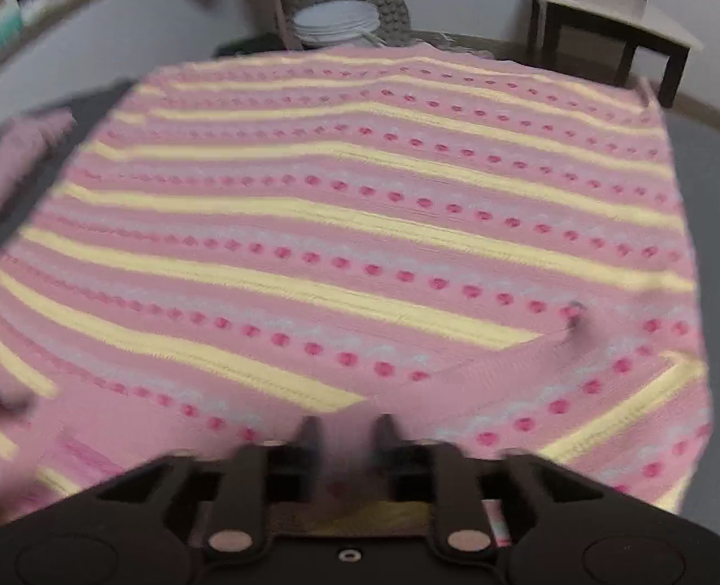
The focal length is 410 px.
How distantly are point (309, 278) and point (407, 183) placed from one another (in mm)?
85

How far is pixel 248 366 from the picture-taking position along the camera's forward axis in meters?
0.194

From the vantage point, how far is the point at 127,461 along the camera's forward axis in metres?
0.171

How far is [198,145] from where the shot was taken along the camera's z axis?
0.979ft

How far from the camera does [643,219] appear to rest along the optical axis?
0.208 meters

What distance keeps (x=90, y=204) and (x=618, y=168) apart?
0.409 metres

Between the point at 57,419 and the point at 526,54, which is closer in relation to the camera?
the point at 57,419

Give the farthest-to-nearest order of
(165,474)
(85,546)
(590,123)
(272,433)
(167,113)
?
(167,113) → (590,123) → (272,433) → (165,474) → (85,546)

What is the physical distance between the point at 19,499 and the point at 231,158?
0.902 feet

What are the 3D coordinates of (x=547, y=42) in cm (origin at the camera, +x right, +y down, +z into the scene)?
(44.6, -60.7, 76.0)

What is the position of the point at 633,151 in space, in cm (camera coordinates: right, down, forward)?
(20.5, -11.1, 24.2)

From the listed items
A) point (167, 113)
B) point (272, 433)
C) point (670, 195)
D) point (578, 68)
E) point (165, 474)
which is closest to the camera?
point (165, 474)

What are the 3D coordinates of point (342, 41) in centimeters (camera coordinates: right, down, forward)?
(-4.4, -70.7, 98.3)

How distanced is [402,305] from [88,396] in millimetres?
187

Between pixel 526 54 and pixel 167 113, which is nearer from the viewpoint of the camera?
pixel 167 113

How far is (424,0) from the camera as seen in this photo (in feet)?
3.829

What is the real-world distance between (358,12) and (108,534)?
1.305m

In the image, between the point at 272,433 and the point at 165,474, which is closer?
the point at 165,474

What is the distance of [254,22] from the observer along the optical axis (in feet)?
4.208

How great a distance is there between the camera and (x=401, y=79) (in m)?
0.305

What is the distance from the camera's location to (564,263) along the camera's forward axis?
0.663 feet

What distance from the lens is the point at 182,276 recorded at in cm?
23.0

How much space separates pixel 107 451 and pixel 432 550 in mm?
194
